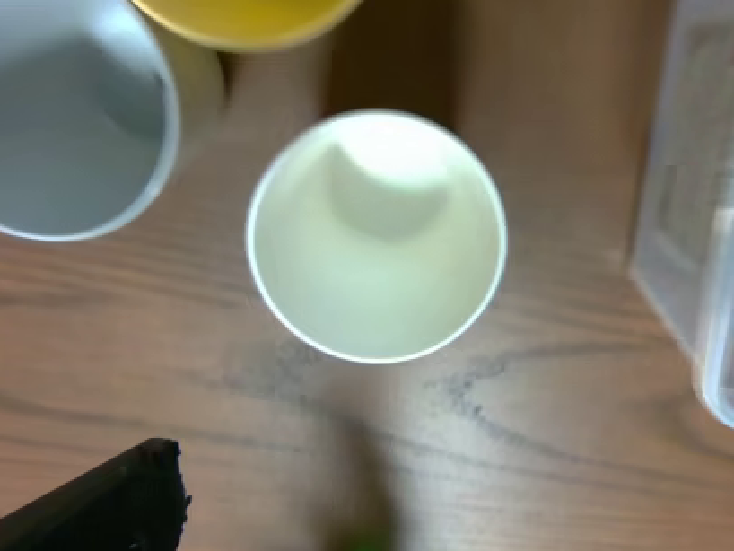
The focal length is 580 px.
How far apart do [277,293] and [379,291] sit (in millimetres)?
51

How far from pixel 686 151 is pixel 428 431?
180mm

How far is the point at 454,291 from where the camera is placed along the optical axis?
203mm

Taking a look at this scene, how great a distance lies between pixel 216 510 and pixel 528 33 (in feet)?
0.92

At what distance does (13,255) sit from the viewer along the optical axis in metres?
0.27

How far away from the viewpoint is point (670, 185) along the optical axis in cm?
21.2

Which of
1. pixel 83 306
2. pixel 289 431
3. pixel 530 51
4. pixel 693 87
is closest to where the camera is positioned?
pixel 693 87

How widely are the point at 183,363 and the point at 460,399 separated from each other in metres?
0.13

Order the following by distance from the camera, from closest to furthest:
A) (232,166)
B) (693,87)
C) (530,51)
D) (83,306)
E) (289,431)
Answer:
(693,87)
(530,51)
(232,166)
(83,306)
(289,431)

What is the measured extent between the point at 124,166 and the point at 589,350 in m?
0.22

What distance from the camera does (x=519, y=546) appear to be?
0.32 meters

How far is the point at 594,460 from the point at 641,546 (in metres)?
0.07

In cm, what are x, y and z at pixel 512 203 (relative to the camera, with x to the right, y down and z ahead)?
(6.4, -3.2, 25.0)

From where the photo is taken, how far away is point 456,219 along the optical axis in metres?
0.23

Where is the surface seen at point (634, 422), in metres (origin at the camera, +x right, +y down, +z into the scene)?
(0.139, 0.077, 0.289)

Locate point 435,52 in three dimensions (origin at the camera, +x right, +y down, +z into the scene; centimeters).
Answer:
(2.8, -8.9, 22.9)

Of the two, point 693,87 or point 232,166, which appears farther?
point 232,166

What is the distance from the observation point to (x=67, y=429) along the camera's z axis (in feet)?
1.00

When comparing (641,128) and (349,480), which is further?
(349,480)

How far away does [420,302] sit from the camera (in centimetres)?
21.3

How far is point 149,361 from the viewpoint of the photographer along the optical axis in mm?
289

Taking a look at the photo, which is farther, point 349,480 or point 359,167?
point 349,480

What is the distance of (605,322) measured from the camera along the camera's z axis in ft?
0.88
